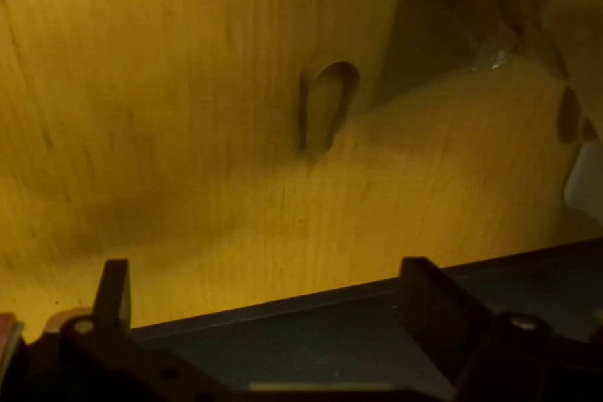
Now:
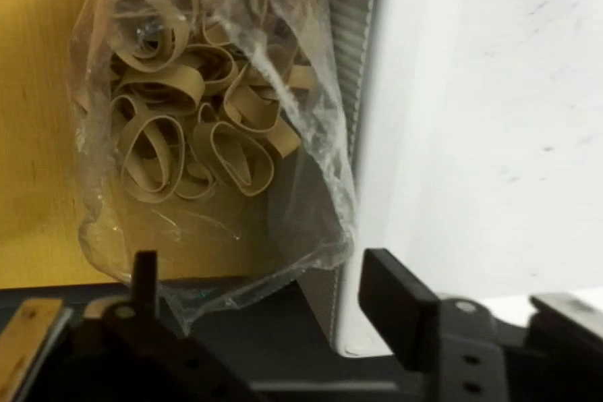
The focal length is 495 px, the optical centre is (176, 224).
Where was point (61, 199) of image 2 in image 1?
[264, 195]
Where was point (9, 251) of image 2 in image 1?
[180, 275]
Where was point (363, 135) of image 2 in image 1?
out of view
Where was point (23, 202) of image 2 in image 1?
[207, 207]
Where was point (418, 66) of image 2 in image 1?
out of view
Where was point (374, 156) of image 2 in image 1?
out of view
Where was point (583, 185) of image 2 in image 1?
out of view
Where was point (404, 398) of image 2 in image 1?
on the gripper
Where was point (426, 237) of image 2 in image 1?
out of view
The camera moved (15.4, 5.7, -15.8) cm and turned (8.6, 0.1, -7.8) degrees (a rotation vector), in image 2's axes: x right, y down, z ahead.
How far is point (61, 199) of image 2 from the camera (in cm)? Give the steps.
In image 1: (264, 195)
Lens distortion: small
Without the rotation = (264, 195) rotated by (-8.6, -0.1, 7.8) degrees = (262, 281)
Shift in x = 262 - 61 = 201 px
Pixels from centre = 262 - 176 = 86 px
Depth = (focal length · move right - pixels from centre · move ahead) / shift = (495 · 15.4 - 86 · (-15.8)) / 201 = (7623 - (-1358.8)) / 201 = 8981.8 / 201 = 44.7 cm
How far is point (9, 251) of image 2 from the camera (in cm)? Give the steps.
In image 1: (180, 275)
Lens distortion: small
Without the rotation = (180, 275) rotated by (-8.6, -0.1, 7.8) degrees = (167, 352)
Shift in x = 167 - 9 = 158 px
Pixels from centre = 167 - 176 = -9 px
Depth = (focal length · move right - pixels from centre · move ahead) / shift = (495 · 15.4 - (-9) · (-15.8)) / 158 = (7623 - 142.2) / 158 = 7480.8 / 158 = 47.3 cm
